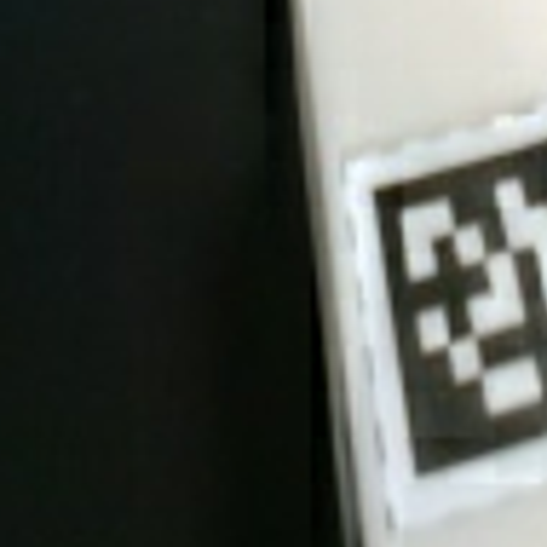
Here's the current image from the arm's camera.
From where the camera is, is pixel [233, 509] the more distant one compared to pixel [463, 267]? Yes.
Could you estimate how far pixel [405, 256] is from the camera? 9 cm.
Given pixel [486, 152] and pixel [175, 37], return the one farther from the camera. Pixel [175, 37].
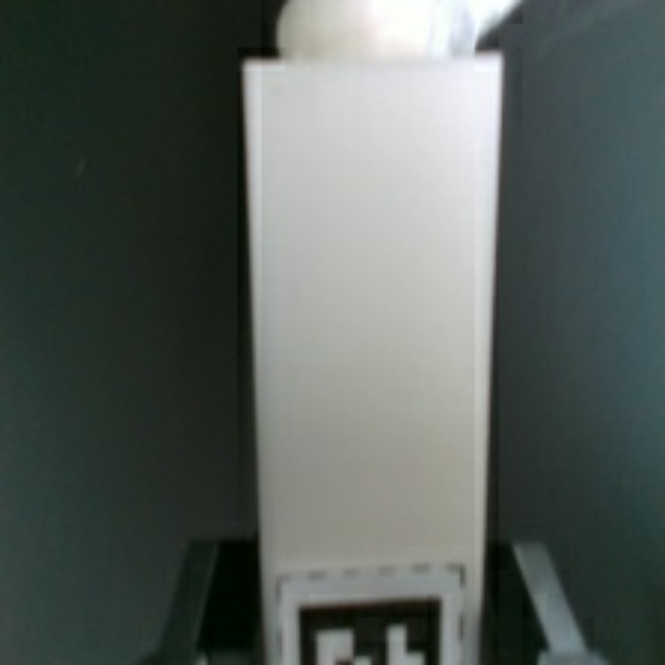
Could you estimate how far pixel [72, 274] is from the camera? 11 cm.
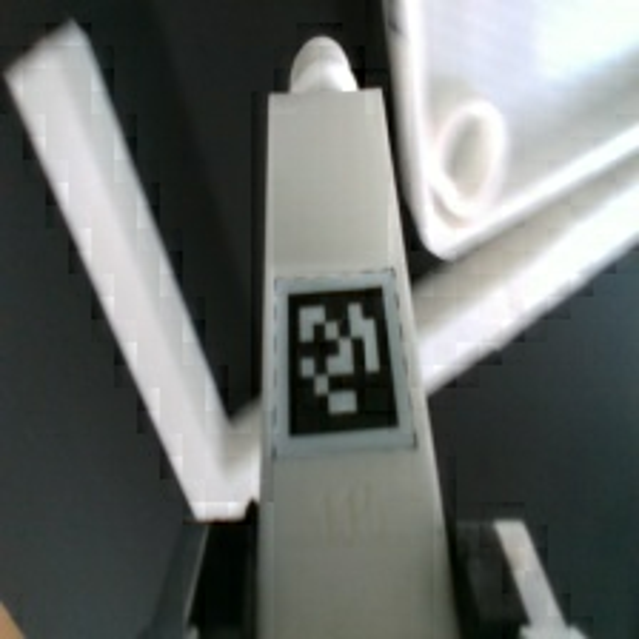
Could you estimate how far pixel [44, 429] is from the camera? 25 cm.
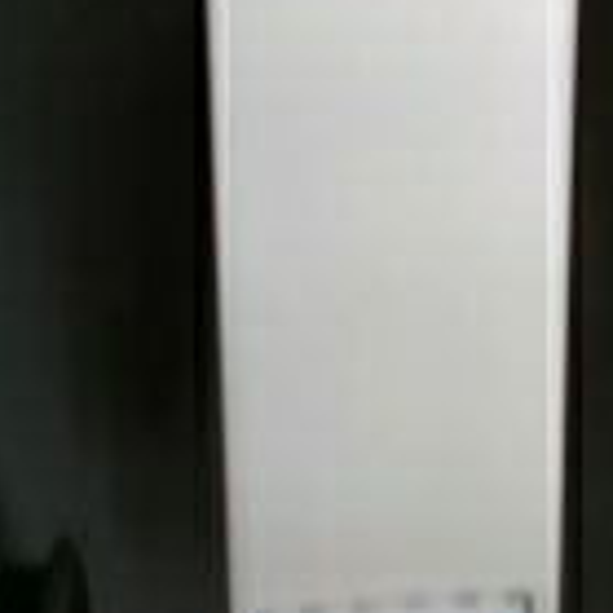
Could you estimate how far pixel [213, 297] is from the camera? 11 cm.
